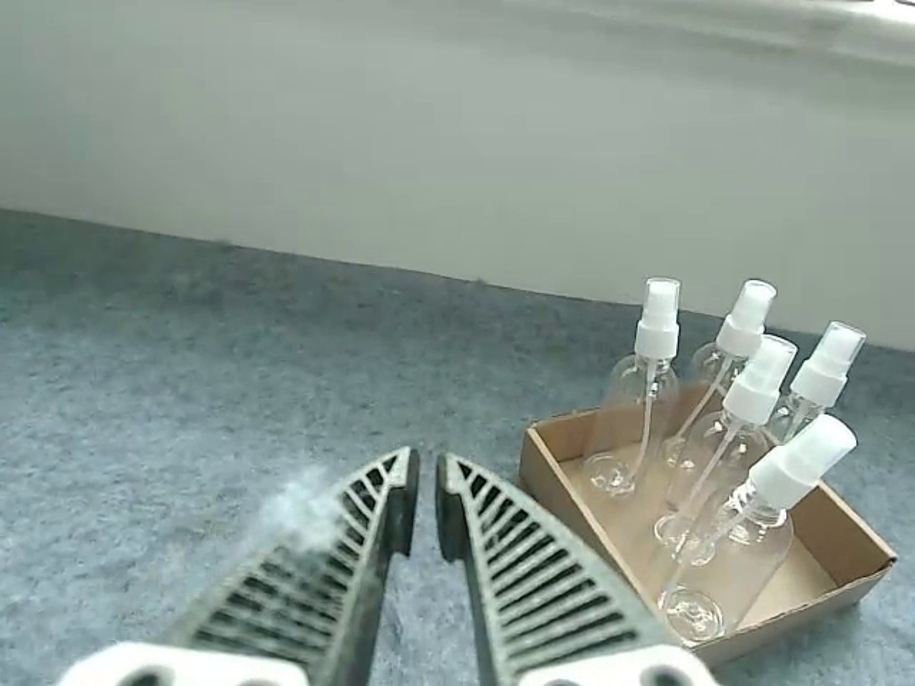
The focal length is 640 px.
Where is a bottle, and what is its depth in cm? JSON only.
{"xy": [644, 379], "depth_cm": 36.3}
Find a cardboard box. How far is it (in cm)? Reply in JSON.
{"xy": [837, 560], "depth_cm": 37.4}
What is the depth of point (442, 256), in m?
0.591
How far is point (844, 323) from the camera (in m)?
0.584
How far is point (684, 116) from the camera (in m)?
0.490
